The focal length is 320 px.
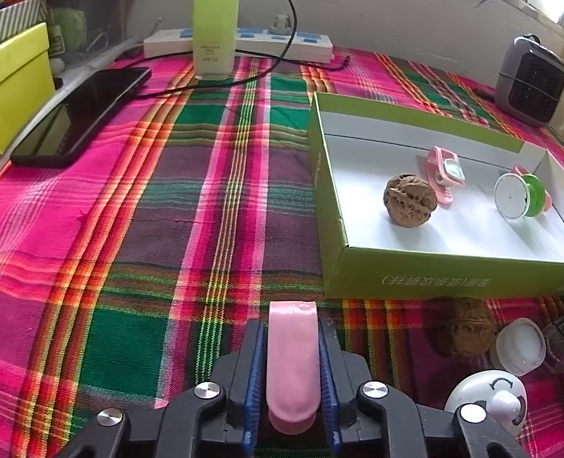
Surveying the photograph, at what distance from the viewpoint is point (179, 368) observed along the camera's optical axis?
115mm

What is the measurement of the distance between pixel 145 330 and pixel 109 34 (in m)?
0.534

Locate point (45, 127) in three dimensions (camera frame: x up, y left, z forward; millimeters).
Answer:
(94, 210, 217)

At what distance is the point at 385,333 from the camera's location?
0.433 ft

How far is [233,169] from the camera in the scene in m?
0.203

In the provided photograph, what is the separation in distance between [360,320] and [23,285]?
0.173 metres

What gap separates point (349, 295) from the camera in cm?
13.9

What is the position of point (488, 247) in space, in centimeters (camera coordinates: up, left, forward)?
(-1.0, -13.3, 17.6)

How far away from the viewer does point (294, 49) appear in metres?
0.369

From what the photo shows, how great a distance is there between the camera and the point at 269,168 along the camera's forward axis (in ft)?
0.672

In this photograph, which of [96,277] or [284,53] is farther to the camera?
[284,53]

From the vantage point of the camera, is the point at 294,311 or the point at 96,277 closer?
the point at 294,311

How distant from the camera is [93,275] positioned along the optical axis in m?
0.139

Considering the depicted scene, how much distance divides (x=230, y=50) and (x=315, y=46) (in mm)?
132

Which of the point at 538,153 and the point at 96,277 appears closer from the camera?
the point at 96,277

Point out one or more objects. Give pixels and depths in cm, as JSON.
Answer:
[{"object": "green bottle", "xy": [215, 18], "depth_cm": 26.2}, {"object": "dark phone", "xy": [81, 117], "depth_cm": 22.4}, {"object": "pink oblong case", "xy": [293, 362], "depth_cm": 10.0}, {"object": "white power strip", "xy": [247, 42], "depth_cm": 36.2}, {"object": "plaid cloth", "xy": [91, 258], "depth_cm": 14.5}]

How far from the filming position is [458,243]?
17.5 cm

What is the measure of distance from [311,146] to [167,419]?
0.180 m
